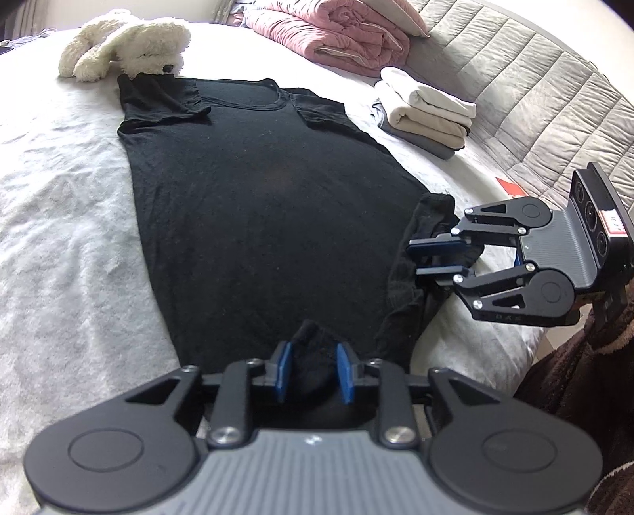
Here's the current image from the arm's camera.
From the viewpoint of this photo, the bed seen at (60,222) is 0.150 metres away.
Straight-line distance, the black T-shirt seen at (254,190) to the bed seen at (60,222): 0.162 metres.
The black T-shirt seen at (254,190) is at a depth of 0.242 metres.
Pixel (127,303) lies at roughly 0.145 metres from the camera.
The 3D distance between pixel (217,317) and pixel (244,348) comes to 0.024 metres.
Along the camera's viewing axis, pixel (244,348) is 0.154 metres out.
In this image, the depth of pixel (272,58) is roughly 0.671 metres.
